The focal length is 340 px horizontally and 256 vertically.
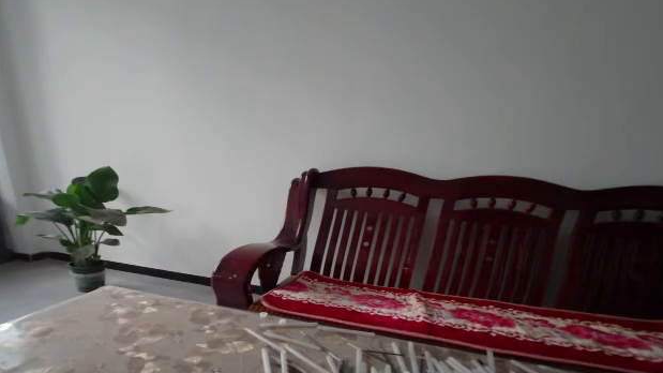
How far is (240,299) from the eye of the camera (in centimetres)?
95.2

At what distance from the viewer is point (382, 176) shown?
146.8 cm

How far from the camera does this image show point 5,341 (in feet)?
1.62

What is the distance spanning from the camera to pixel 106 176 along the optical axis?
1.64 metres

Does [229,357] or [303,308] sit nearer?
[229,357]

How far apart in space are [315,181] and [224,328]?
3.301 feet

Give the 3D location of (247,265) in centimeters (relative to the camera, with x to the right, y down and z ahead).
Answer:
(-26.5, 32.4, 100.7)

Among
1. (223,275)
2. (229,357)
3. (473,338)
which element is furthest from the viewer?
(223,275)

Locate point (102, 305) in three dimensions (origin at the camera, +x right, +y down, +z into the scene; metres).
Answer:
(-0.512, 0.342, 0.665)

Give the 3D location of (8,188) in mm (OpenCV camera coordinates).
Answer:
(-2038, 16, 2114)

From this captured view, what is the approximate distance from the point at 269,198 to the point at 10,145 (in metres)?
1.64

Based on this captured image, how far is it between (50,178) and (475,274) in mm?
2404

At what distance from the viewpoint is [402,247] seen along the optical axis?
4.662ft

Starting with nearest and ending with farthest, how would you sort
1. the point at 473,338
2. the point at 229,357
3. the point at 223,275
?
the point at 229,357 < the point at 473,338 < the point at 223,275

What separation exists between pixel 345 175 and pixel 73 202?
4.275 ft

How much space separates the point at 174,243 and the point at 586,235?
1942 millimetres

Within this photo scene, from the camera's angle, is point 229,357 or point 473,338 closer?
point 229,357

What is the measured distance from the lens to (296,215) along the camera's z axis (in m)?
1.52

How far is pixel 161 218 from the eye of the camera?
71.25 inches

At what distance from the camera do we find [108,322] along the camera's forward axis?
1.916ft

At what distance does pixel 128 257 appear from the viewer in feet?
5.83

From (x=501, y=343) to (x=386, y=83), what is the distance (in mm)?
1809
